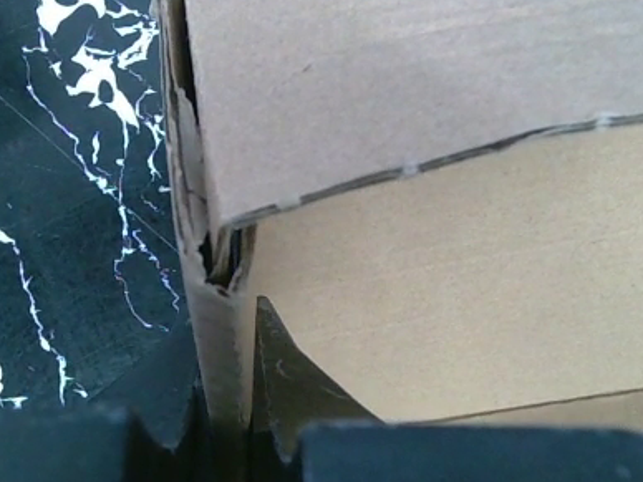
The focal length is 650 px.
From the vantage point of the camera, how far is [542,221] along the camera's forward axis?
164 millimetres

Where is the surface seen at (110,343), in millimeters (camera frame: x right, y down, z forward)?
(-78, 38, 232)

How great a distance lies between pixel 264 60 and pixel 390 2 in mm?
18

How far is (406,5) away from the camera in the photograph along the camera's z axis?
0.08 metres

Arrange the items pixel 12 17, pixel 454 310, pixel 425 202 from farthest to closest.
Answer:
1. pixel 12 17
2. pixel 454 310
3. pixel 425 202

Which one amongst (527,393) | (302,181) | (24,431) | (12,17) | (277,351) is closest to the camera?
(24,431)

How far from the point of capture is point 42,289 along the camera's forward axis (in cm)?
23.2

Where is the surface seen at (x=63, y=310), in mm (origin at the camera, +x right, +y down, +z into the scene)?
(-96, 26, 232)

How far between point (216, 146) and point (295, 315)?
0.337 feet

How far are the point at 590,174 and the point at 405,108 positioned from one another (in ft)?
0.33

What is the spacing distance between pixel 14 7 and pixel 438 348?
0.21 meters

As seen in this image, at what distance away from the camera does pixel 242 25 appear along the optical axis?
0.08 m

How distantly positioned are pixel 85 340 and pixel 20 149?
0.08 metres

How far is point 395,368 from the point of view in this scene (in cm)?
19.4

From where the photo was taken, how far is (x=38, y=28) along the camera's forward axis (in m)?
0.24

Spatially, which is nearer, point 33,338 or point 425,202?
point 425,202

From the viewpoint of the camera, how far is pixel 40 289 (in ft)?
0.76

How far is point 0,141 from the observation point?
238mm

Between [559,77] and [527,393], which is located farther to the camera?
[527,393]

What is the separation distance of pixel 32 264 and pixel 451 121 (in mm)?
206

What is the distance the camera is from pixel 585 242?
17.3 centimetres

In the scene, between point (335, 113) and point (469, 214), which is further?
point (469, 214)

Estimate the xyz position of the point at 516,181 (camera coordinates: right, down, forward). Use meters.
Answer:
(0.044, -0.014, 0.153)
